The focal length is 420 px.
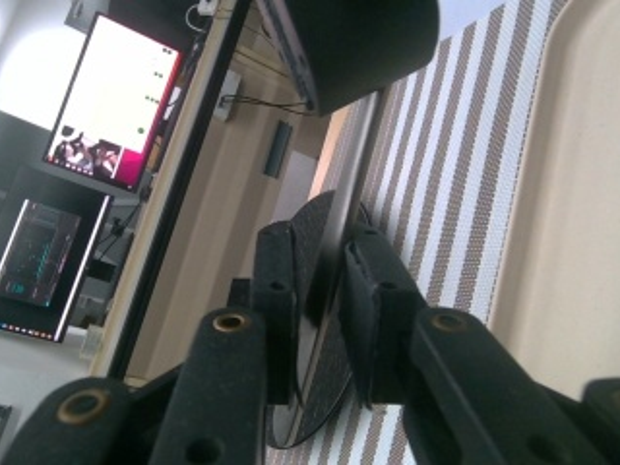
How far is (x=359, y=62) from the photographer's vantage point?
2.87 inches

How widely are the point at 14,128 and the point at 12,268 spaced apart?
2.081ft

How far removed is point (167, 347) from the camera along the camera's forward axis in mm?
1297

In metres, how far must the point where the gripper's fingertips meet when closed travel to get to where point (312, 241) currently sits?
0.265

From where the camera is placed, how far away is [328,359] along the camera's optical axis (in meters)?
0.305

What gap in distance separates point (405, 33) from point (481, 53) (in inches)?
9.71

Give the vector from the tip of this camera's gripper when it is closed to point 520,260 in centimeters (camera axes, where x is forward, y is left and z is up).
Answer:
(8.5, -9.4, -0.6)

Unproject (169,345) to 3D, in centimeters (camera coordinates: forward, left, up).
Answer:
(130.0, 44.7, -36.1)

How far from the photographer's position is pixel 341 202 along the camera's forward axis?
0.320 ft

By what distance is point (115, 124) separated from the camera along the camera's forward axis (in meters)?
1.548

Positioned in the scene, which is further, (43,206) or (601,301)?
(43,206)

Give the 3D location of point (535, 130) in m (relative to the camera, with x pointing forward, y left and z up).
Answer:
(0.210, -0.107, 0.049)

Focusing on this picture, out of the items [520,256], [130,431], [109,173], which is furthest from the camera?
[109,173]

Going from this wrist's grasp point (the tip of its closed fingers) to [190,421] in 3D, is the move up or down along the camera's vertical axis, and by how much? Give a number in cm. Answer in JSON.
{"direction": "down", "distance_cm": 1.7}

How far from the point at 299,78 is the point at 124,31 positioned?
176.9 cm

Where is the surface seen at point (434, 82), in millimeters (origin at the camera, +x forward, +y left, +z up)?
(320, -92, 112)

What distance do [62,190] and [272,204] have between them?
2.664 ft

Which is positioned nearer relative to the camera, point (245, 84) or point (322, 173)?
point (322, 173)

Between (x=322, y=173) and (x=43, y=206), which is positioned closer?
(x=322, y=173)

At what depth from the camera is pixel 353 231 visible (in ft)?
0.328

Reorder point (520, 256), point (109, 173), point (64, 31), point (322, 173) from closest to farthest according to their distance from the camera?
point (520, 256)
point (322, 173)
point (109, 173)
point (64, 31)

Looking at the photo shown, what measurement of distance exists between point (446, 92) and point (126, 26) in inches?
63.65

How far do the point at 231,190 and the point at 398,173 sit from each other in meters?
1.144

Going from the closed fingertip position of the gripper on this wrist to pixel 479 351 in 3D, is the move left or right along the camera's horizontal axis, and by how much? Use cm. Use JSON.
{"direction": "right", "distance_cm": 2.5}

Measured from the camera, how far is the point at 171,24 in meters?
1.603

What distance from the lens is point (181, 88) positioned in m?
1.626

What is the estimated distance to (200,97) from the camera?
3.667 ft
